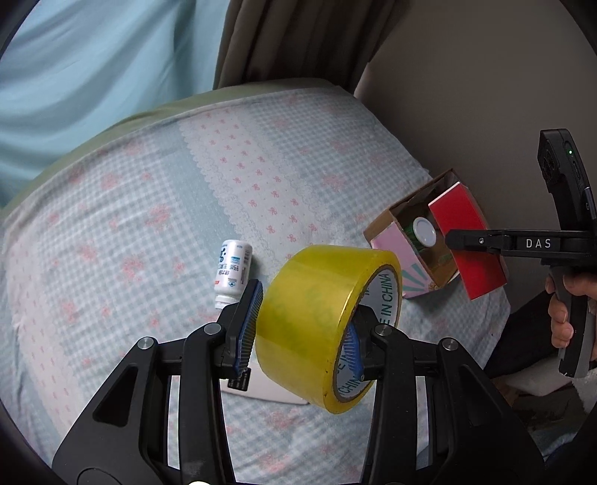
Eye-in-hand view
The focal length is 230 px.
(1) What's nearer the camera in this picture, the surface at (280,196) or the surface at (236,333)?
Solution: Out of the surface at (280,196) and the surface at (236,333), closest to the camera is the surface at (236,333).
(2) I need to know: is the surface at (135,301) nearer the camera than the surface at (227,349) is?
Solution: no
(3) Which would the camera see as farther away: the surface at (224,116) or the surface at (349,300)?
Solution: Checking the surface at (224,116) against the surface at (349,300), the farther from the camera turns out to be the surface at (224,116).
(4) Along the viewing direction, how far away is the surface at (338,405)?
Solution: The estimated depth of the surface at (338,405) from the camera is 8.6 centimetres.
